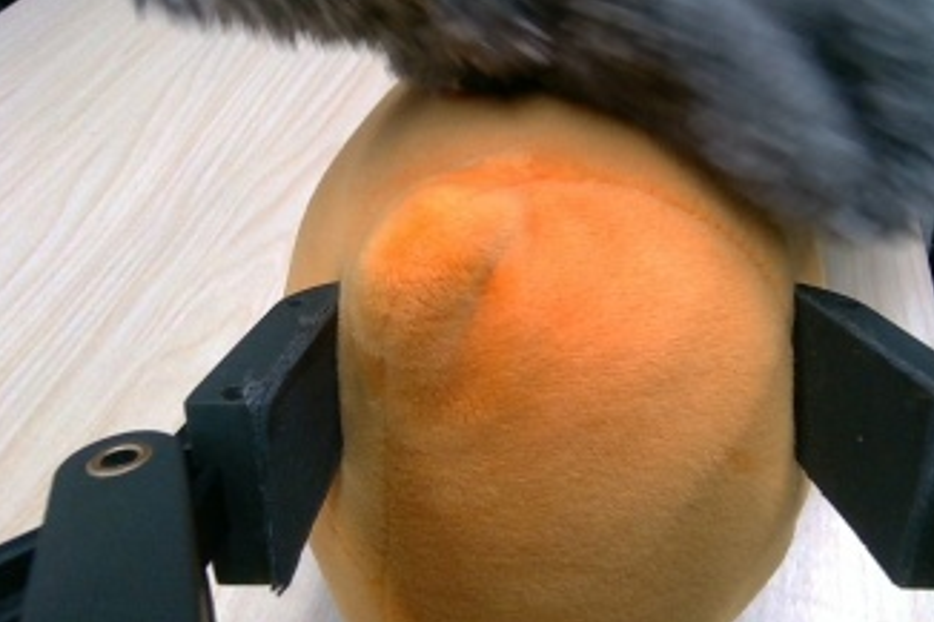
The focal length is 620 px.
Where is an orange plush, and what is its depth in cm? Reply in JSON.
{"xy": [568, 488], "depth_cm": 7.2}
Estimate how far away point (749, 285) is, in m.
0.079
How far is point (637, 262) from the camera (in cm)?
7.3
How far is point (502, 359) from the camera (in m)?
0.070
